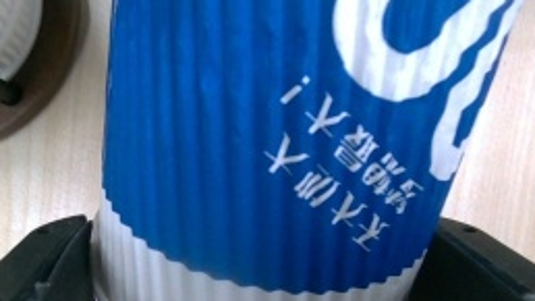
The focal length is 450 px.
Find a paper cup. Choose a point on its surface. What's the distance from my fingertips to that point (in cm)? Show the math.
Where the fingertips would meet: pixel (246, 243), depth ~ 11.4 cm
Paper cup: pixel (299, 73), depth ~ 4.8 cm
Forward = object depth - fingertip depth = 4.8 - 11.4 = -6.6 cm
Right of the fingertips ~ 0.0 cm
Down from the fingertips ~ -2.3 cm
Distance = sqrt(forward**2 + right**2 + down**2) = sqrt((-6.6)**2 + 0.0**2 + (-2.3)**2) = 7.0 cm
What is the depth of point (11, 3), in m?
0.138
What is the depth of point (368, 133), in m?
0.052
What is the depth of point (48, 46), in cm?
16.0
